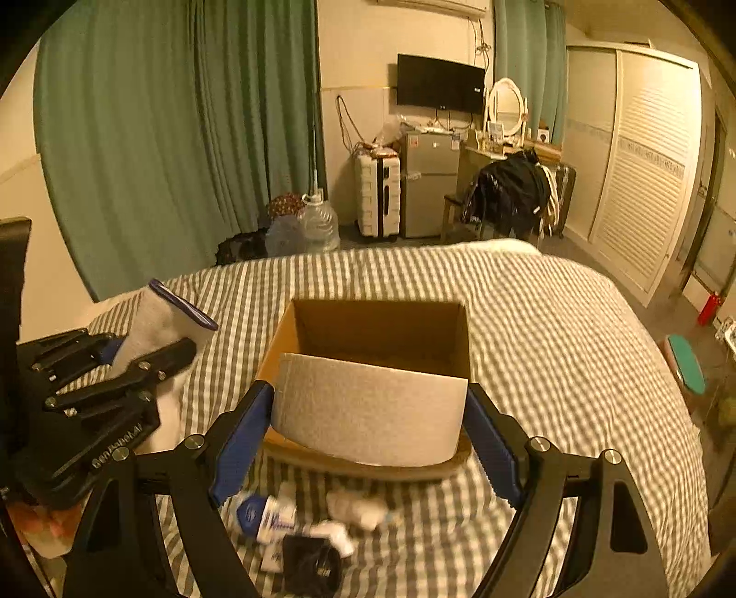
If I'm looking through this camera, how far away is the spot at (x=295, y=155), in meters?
approximately 2.009 meters
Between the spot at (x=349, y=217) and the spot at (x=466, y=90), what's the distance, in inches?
approximately 59.1 inches
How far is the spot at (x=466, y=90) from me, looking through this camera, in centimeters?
approximately 167.6 centimeters
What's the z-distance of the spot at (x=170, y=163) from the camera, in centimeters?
approximately 120.2 centimeters
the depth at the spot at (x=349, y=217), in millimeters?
approximately 2295 millimeters
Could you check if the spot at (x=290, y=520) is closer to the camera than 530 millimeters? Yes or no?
yes
